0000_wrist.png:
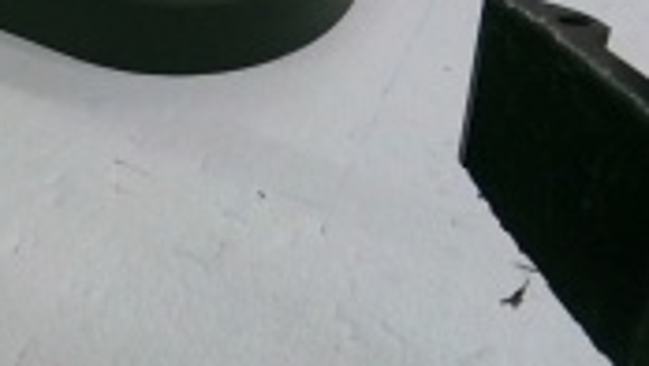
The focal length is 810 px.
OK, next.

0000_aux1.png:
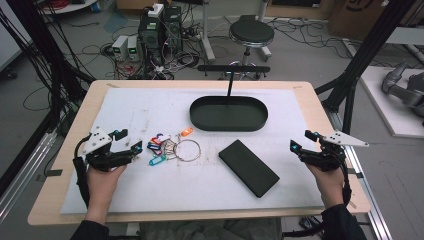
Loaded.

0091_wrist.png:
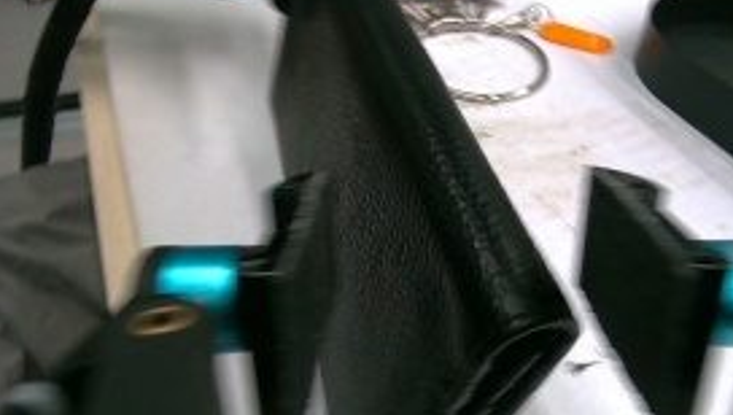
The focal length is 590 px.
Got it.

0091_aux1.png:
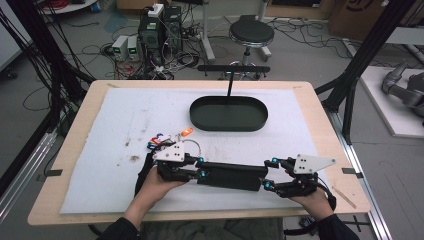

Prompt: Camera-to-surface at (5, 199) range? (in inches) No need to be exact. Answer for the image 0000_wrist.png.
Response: I'd say 9 inches.

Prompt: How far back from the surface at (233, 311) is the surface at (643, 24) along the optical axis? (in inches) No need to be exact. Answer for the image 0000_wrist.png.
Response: 4 inches farther.

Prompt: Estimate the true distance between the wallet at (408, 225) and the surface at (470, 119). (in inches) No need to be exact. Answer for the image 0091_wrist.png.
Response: About 8 inches, straight-line.

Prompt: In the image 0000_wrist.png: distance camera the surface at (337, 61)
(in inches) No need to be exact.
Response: Roughly 11 inches.

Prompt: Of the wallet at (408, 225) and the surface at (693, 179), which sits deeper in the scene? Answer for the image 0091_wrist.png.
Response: My answer is the surface at (693, 179).

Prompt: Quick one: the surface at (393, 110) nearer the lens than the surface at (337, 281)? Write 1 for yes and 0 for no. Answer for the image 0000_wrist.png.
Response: 0

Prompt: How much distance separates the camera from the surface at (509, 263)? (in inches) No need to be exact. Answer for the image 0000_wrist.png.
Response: That's 9 inches.

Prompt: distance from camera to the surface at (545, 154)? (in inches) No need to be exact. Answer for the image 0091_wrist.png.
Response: I'd estimate 11 inches.

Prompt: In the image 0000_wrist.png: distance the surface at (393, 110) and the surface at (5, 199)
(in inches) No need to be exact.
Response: Approximately 5 inches.

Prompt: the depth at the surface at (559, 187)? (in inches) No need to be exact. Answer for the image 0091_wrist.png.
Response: I'd estimate 10 inches.

